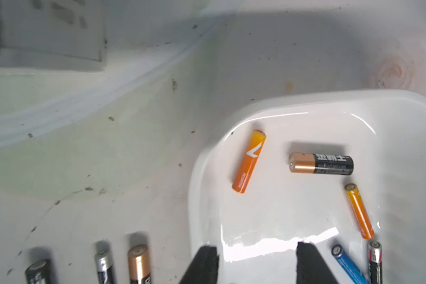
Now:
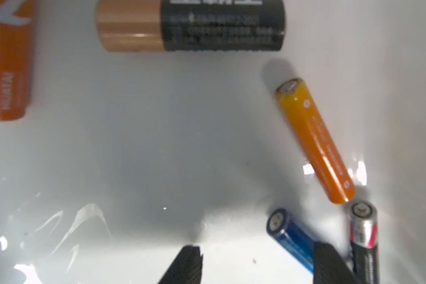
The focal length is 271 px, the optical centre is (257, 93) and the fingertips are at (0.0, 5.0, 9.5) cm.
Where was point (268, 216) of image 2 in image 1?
[334, 247]
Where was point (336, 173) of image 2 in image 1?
[367, 224]
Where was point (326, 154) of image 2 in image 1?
[363, 217]
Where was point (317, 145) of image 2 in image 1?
[360, 212]
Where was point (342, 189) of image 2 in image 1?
[368, 232]
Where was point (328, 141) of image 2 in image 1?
[364, 211]
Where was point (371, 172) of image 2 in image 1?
[381, 227]
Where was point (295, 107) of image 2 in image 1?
[352, 196]
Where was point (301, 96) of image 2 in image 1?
[355, 191]
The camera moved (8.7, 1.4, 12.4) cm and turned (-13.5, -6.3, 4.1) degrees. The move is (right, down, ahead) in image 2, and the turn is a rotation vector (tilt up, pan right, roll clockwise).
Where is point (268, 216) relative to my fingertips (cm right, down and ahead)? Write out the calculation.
Match in image 1: (334, 247)
Lens distortion: small
Corrected for the turn = (334, 247) rotated by (13.5, 6.3, -4.1) degrees = (366, 169)
Disparity in x = 366 - 268 = 98 px
Pixels from centre = 366 - 257 = 109 px
Depth = (focal length × move right - pixels from centre × move ahead) / disparity = (271 × 8.7 - 109 × 12.4) / 98 = (2357.7 - 1351.6) / 98 = 1006.1 / 98 = 10.3 cm
Right of the camera ≈ 0.5 cm
Down from the camera ≈ 4.3 cm
From the fingertips = (right, down, depth) - fingertips = (0.5, 4.3, 10.3) - (0.0, 5.0, 9.5) = (0.5, -0.7, 0.8) cm
Between the fingers? maybe
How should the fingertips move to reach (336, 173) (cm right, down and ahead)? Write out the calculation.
Match in image 1: (367, 224)
Lens distortion: small
Corrected for the turn = (367, 224) rotated by (13.5, 6.3, -4.1) degrees = (400, 148)
Disparity in x = 400 - 336 = 64 px
Pixels from centre = 400 - 257 = 143 px
Depth = (focal length × move right - pixels from centre × move ahead) / disparity = (271 × 8.7 - 143 × 12.4) / 64 = (2357.7 - 1773.2) / 64 = 584.5 / 64 = 9.1 cm
Right of the camera ≈ 2.7 cm
Down from the camera ≈ 2.5 cm
From the fingertips = (right, down, depth) - fingertips = (2.7, 2.5, 9.1) - (0.0, 5.0, 9.5) = (2.7, -2.5, -0.4) cm
Between the fingers? no
